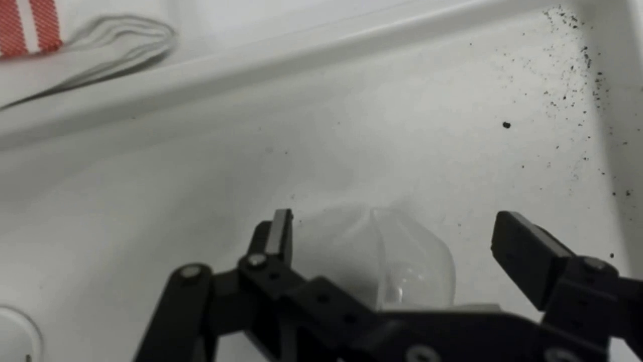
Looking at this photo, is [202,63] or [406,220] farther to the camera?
[406,220]

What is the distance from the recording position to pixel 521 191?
216 millimetres

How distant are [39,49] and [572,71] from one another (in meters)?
0.278

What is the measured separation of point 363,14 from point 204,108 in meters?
0.102

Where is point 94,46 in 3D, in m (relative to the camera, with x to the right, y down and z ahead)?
(-0.109, -0.065, 0.177)

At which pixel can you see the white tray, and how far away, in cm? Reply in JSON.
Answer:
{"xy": [392, 150], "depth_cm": 21.3}

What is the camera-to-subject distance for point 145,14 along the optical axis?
6.85 inches

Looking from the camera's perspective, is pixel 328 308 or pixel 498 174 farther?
pixel 498 174

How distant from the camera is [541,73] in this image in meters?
0.215

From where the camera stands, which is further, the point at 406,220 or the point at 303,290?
the point at 406,220

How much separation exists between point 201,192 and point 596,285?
0.182 meters

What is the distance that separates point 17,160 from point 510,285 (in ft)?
0.948

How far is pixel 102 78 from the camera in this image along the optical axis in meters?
0.191

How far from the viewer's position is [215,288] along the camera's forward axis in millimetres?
104

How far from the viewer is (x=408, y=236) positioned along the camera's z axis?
213 millimetres

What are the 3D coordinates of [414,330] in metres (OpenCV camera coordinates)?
(0.021, 0.033, 0.082)

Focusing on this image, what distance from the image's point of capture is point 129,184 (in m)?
0.208

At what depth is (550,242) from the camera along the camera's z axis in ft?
0.434
